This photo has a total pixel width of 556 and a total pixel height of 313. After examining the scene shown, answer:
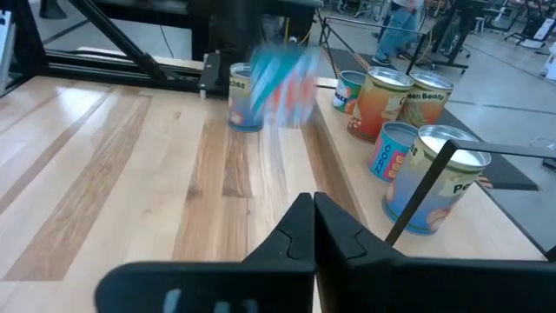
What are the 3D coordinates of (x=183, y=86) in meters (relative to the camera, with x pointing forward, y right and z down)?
(0.572, -0.198, -0.147)

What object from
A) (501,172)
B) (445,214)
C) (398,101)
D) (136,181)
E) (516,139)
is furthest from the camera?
(516,139)

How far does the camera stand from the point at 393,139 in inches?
13.78

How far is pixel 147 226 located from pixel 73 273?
0.247 ft

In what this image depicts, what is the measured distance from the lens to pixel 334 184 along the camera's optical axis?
41.9 cm

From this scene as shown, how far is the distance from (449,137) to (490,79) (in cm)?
454.0

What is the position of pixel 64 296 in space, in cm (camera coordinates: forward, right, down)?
(24.0, -18.7, 11.8)

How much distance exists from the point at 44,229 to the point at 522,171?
2.857 m

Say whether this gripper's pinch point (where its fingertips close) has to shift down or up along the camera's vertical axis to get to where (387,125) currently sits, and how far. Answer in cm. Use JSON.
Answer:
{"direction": "up", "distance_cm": 6.3}

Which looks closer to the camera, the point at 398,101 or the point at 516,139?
the point at 398,101

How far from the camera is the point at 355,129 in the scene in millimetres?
445

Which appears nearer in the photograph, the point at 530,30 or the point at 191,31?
the point at 191,31

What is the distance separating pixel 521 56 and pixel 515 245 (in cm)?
586.1

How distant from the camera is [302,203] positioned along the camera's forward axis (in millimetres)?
94

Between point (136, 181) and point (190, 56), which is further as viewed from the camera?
point (190, 56)

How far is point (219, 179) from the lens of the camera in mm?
389

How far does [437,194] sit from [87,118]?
50.7cm

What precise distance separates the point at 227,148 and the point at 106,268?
23.5 centimetres

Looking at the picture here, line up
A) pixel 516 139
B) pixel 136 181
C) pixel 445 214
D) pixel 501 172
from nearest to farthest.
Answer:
1. pixel 445 214
2. pixel 136 181
3. pixel 501 172
4. pixel 516 139

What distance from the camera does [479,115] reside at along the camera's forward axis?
278.4 centimetres

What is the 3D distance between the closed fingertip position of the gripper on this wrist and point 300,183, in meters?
0.302

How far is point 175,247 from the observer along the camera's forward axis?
29.5 cm

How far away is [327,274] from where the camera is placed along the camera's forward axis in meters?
0.076

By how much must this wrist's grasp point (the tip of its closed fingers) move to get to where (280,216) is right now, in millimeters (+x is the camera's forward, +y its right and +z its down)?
(244, -12, 54)

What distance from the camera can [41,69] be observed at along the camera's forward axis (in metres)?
0.528

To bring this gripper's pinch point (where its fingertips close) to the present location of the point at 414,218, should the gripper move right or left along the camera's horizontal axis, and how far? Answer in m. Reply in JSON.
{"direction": "right", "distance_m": 0.131}

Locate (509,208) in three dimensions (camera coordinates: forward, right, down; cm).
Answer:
(178.7, 146.5, 31.6)
